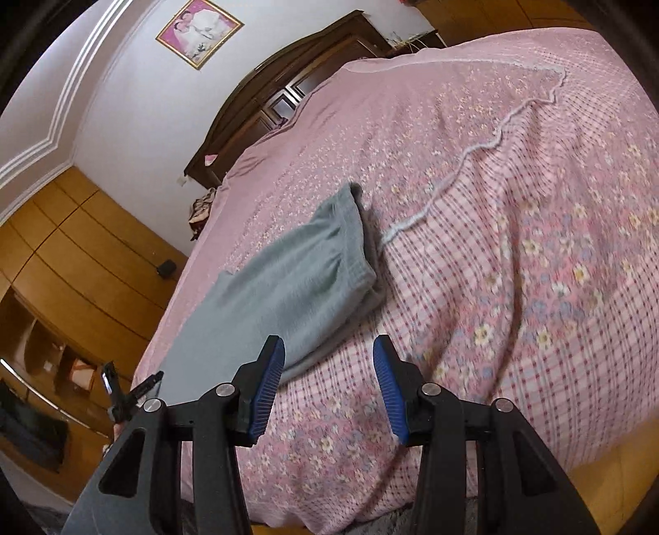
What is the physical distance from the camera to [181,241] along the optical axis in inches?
109.28

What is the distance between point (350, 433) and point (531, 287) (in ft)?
0.462

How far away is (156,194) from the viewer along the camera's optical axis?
2.336m

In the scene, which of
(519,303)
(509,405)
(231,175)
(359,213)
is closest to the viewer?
(509,405)

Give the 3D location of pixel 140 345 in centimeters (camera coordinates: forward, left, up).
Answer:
(189.3, 181.9, -65.4)

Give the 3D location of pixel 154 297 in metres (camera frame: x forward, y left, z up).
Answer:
(2.256, 1.871, -0.213)

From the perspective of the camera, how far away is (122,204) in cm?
231.2

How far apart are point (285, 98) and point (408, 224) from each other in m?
2.308

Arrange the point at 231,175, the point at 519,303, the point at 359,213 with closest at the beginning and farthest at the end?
the point at 519,303 → the point at 359,213 → the point at 231,175

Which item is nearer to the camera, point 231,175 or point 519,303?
point 519,303

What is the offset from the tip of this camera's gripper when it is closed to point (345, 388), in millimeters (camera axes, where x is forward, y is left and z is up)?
(35, -11, -40)

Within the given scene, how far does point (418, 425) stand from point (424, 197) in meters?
0.182

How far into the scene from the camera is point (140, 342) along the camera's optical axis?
190.5 centimetres

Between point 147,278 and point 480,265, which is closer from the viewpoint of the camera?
point 480,265

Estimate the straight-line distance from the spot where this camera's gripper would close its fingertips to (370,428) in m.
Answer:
0.065

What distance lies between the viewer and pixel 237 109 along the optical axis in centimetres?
188.1

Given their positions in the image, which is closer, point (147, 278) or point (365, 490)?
point (365, 490)

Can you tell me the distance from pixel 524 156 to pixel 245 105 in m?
2.497

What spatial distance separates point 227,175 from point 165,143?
1053 millimetres

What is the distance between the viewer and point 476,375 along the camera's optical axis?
10.5 centimetres

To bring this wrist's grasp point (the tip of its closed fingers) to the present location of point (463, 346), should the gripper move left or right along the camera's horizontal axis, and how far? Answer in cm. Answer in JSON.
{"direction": "right", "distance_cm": 7.3}

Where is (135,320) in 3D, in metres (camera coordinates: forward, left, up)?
(1.965, 1.925, -0.424)

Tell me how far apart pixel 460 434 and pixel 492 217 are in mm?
137

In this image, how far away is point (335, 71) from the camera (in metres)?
1.643

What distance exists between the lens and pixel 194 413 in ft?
0.220

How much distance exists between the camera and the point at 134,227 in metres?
2.380

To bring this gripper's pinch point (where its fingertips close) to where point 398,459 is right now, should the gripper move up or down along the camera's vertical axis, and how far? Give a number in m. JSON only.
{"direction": "down", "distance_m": 0.071}
